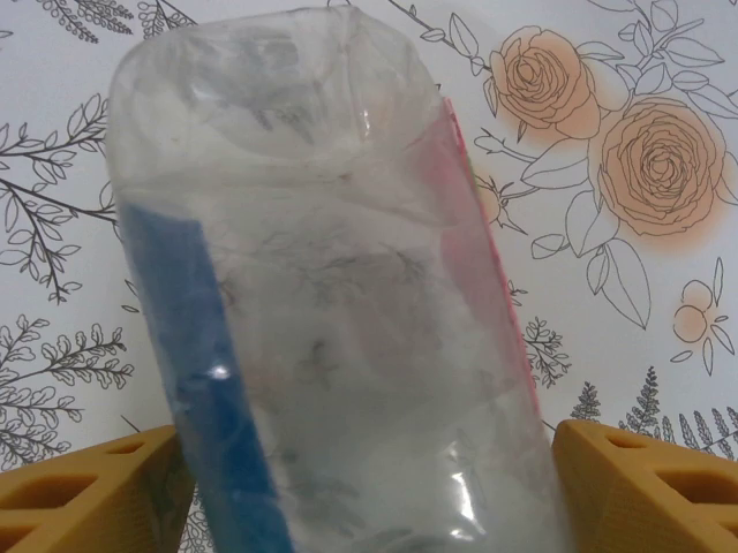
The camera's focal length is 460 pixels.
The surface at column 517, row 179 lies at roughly twelve centimetres from the camera.
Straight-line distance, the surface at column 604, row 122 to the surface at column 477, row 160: four centimetres.
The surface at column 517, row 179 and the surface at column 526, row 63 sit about three centimetres from each other.
